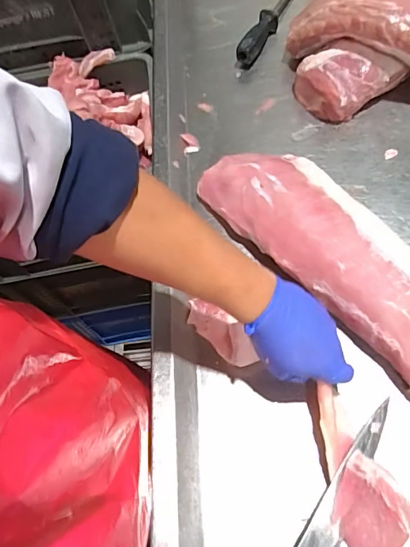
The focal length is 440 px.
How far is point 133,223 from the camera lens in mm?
355

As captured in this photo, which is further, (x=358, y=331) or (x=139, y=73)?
(x=139, y=73)

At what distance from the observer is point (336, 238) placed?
510 mm

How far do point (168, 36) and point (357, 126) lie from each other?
1.301 feet

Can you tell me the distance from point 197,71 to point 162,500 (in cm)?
68.5

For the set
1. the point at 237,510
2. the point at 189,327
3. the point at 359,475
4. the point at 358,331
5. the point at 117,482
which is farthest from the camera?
the point at 237,510

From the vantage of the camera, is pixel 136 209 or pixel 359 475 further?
pixel 359 475

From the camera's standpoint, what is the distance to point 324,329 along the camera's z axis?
0.44m

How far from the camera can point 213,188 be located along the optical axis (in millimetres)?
622

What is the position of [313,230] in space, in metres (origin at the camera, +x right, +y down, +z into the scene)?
(0.131, -0.052, 0.519)

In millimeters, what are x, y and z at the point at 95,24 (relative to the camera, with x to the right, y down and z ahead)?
(-220, -505, 907)

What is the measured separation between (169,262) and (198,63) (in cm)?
56.9

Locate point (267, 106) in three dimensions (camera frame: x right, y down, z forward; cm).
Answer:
(10.6, -28.0, 73.0)

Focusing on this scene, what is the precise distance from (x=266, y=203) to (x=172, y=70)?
0.40 metres

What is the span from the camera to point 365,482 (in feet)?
1.37

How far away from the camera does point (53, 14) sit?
89.6 cm

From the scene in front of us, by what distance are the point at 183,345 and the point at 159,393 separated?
6.3 centimetres

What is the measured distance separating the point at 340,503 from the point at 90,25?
94.7 cm

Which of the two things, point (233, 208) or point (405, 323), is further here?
point (233, 208)

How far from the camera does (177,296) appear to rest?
561 millimetres

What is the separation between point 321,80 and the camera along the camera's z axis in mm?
666

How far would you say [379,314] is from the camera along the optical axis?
1.546 ft

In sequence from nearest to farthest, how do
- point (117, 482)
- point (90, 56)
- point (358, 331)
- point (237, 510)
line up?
point (117, 482) → point (358, 331) → point (237, 510) → point (90, 56)
